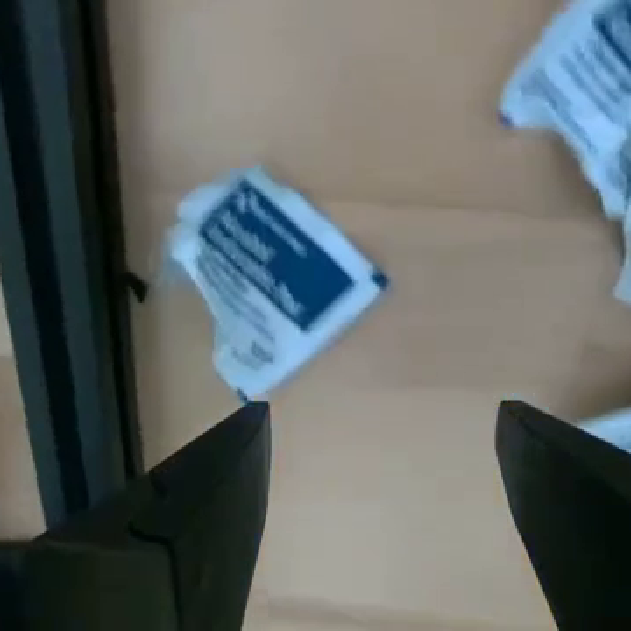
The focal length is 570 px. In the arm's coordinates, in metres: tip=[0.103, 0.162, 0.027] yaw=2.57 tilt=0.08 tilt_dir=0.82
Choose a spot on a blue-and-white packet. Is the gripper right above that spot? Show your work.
Blue-and-white packet: at (274, 277)
Spot straight below the gripper: (372, 340)
Error right in the image ≈ -0.024 m
Error up in the image ≈ 0.017 m
Image right, in the arm's axes = (cos(yaw), sin(yaw)) = (cos(2.57), sin(2.57)) = (-0.841, 0.541)
Image up, in the arm's axes = (-sin(yaw), cos(yaw)) = (-0.541, -0.841)
Move = error right · image right + error up · image up = -0.024 · (-0.841, 0.541) + 0.017 · (-0.541, -0.841) = (0.011, -0.027) m
Target = tip + move = (0.103, 0.162) + (0.011, -0.027) = (0.114, 0.135) m
Length of the move = √(0.011² + (-0.027)²) = 0.029 m
Lined up (within 0.02 m)? 0.029 ≥ 0.02, so no
